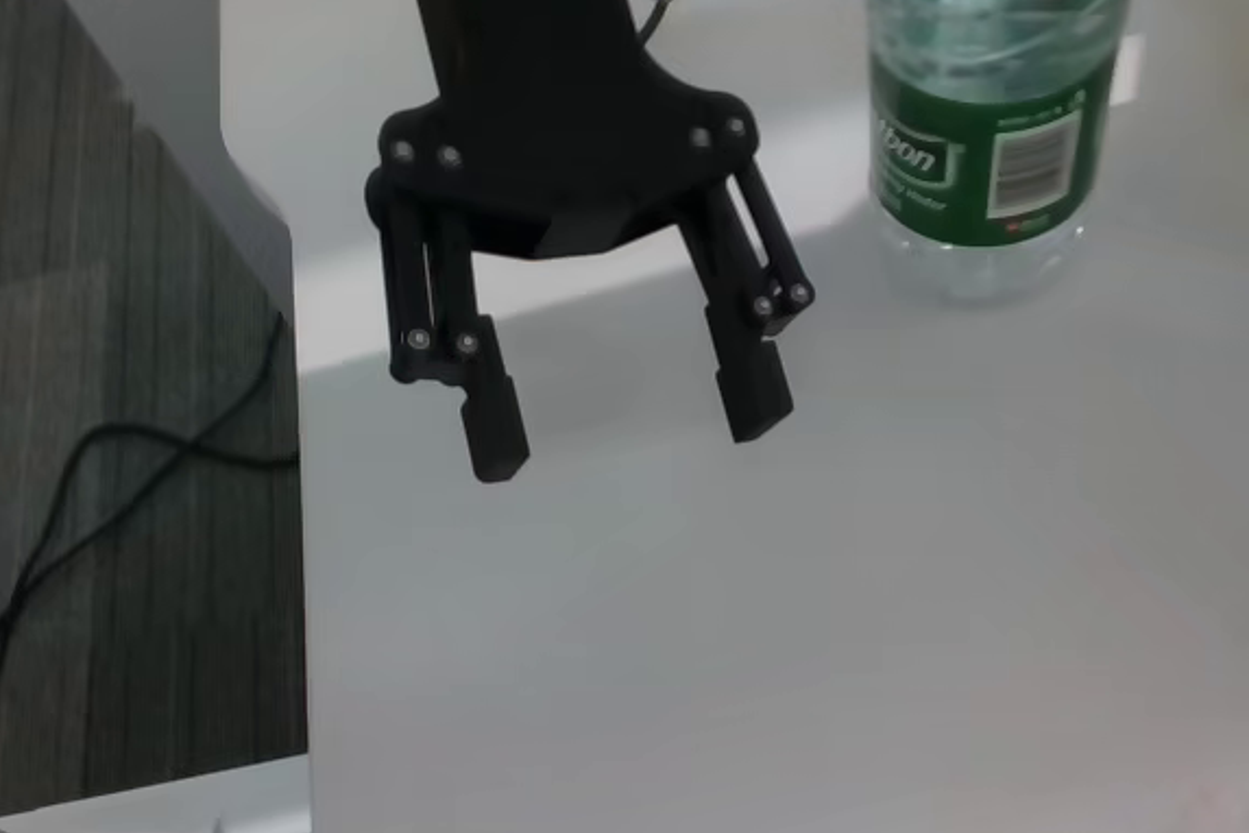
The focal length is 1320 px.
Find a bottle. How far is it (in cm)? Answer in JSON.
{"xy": [995, 38], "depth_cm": 29.5}
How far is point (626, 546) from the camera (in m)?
0.36
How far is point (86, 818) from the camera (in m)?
0.90
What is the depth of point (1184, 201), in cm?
38.3
